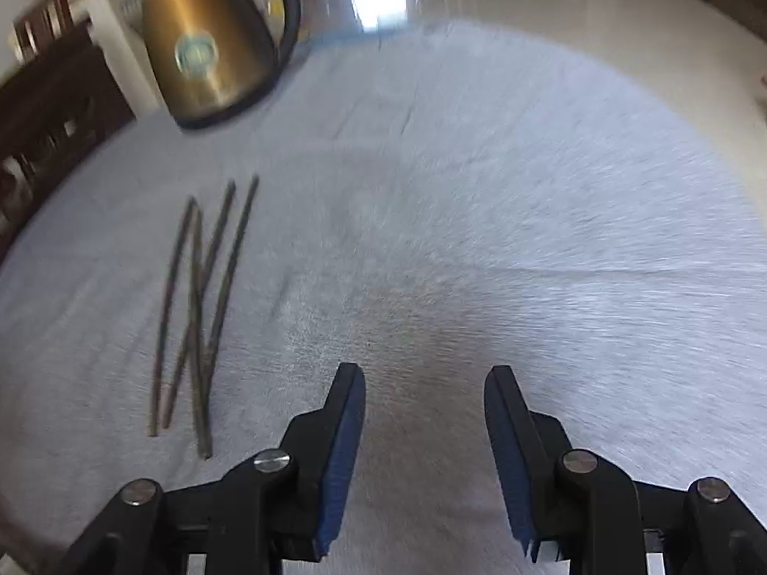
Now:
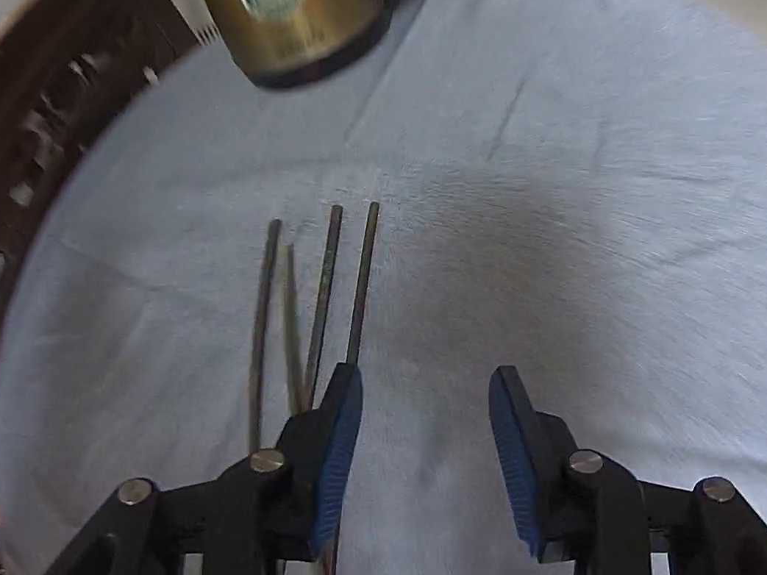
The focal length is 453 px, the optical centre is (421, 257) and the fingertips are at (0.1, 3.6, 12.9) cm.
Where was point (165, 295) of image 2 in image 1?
[106, 260]
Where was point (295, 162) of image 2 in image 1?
[207, 166]
